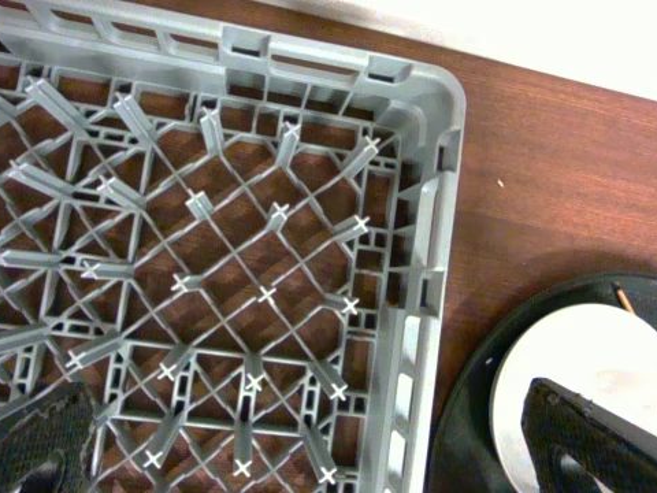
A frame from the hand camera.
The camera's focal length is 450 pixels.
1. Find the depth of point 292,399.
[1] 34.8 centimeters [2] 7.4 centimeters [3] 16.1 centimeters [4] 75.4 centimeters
1
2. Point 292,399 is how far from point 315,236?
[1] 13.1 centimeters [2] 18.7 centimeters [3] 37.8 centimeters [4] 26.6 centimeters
1
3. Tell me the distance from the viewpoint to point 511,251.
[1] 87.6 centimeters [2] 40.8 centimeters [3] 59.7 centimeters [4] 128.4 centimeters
2
